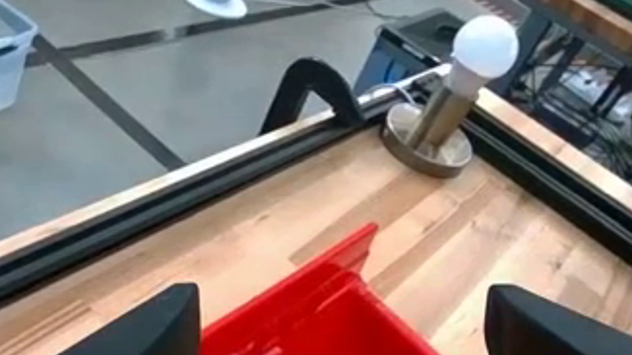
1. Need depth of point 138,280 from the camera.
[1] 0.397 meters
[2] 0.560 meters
1
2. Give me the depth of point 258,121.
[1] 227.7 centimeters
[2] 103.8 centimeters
1
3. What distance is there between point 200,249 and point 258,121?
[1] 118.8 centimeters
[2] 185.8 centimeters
2
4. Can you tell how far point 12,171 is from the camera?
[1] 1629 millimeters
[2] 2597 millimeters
1
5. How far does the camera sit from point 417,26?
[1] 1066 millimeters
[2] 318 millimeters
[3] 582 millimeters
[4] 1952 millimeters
4
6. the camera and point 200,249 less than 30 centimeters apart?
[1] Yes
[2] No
2
